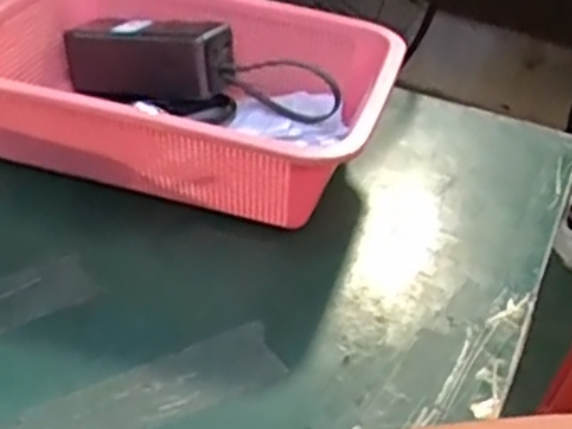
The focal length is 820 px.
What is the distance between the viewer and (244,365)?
17.61 inches

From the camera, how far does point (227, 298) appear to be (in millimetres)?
490

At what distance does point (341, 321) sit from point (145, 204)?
15.9cm

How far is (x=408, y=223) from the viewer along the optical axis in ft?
1.86

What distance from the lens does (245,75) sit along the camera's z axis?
67.5cm

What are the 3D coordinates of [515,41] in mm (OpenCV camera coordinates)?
(482, -362, 1775)

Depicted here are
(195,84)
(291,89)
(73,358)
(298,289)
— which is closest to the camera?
(73,358)

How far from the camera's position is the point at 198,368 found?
0.44 metres

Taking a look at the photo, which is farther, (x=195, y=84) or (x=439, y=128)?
(x=439, y=128)

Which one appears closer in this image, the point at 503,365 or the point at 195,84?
the point at 503,365

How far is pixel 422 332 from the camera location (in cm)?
48.8

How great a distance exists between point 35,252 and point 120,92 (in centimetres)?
17.1

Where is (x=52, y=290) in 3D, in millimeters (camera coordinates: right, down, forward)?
(-138, 45, 480)

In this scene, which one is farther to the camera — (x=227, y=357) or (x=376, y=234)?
(x=376, y=234)

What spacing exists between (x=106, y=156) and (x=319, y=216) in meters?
0.15

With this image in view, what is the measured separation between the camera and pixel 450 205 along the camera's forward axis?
1.962 feet

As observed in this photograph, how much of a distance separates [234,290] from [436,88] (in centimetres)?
169.3

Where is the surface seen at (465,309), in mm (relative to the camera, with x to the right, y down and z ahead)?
(110, 59, 508)

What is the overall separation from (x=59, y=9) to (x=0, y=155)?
152mm

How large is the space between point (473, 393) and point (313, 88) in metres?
0.30

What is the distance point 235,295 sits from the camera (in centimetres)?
49.2

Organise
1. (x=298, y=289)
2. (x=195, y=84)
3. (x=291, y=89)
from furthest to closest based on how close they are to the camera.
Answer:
(x=291, y=89)
(x=195, y=84)
(x=298, y=289)

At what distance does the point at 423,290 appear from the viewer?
20.44 inches
